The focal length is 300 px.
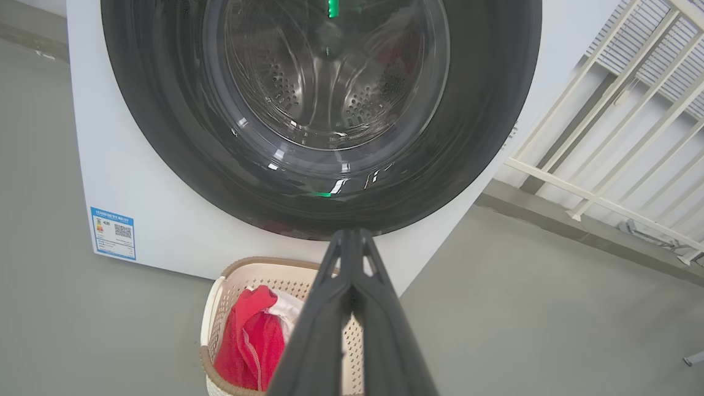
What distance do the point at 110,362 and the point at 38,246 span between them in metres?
0.281

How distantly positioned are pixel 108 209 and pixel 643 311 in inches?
71.23

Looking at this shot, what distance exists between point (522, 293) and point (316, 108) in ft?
3.106

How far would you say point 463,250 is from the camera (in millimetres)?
1081

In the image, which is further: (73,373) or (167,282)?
(167,282)

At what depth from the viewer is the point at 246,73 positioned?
408 mm

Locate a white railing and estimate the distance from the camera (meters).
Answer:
[633, 97], 1.222 meters

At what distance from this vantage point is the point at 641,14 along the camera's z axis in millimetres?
1054

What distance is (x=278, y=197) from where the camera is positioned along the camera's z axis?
1.473ft

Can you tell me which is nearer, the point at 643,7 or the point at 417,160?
the point at 417,160

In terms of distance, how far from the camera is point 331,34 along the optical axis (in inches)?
15.16

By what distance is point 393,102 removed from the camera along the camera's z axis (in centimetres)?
42.1

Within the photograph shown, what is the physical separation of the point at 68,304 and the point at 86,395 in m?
0.159

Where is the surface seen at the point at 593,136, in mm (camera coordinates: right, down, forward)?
(1112, -283, 1339)

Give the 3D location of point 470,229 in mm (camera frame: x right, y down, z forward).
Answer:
(488, 131, 1232)

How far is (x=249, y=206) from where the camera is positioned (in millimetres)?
449

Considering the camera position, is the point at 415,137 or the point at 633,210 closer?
the point at 415,137

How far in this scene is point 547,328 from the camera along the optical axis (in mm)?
905
